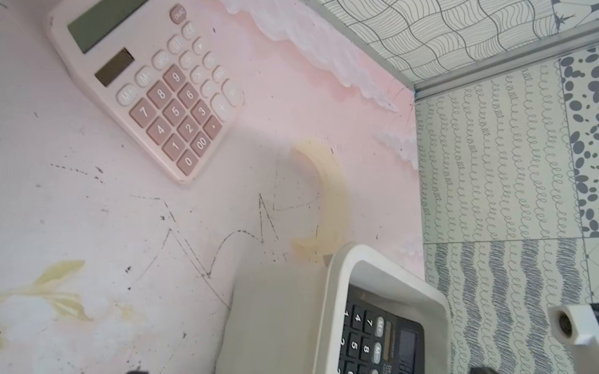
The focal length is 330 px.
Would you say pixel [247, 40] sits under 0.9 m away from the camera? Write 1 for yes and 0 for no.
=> 1
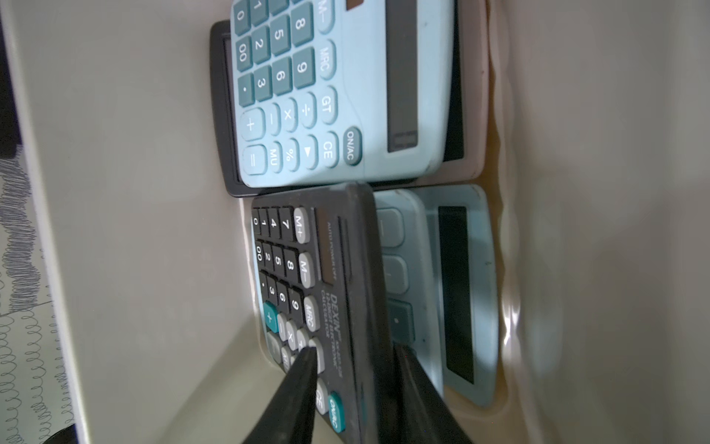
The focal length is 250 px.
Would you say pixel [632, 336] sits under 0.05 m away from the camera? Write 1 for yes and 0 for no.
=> 0
